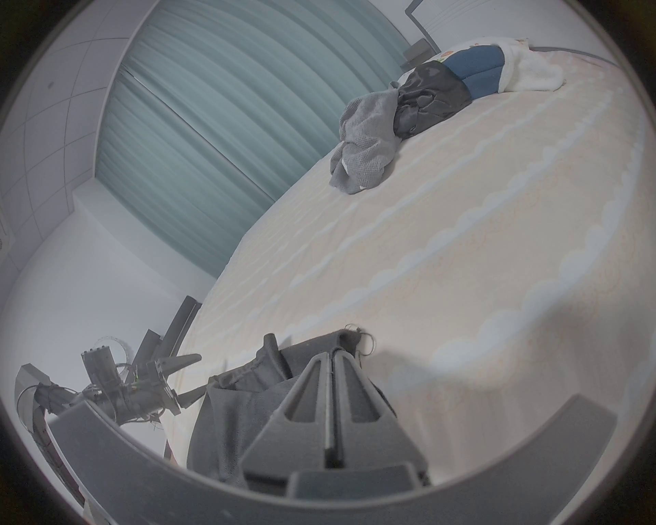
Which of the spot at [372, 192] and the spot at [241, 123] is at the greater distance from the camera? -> The spot at [241, 123]
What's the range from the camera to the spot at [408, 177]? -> Around 0.203 meters
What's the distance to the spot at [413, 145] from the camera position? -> Around 0.252 meters
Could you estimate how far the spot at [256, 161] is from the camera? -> Around 1.329 meters
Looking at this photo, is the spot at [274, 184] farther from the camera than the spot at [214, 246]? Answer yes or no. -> No
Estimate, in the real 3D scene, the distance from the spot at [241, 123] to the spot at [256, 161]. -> Around 0.346 meters
